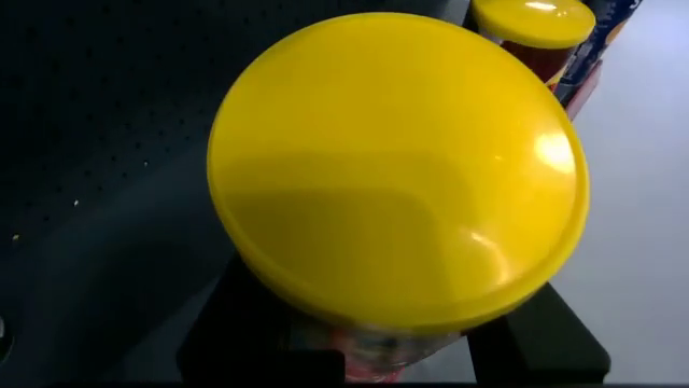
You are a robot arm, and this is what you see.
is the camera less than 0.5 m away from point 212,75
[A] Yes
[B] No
[A] Yes
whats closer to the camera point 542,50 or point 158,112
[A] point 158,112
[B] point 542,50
[B] point 542,50
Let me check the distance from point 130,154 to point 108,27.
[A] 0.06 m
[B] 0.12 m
[B] 0.12 m
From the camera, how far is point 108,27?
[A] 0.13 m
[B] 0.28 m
[B] 0.28 m
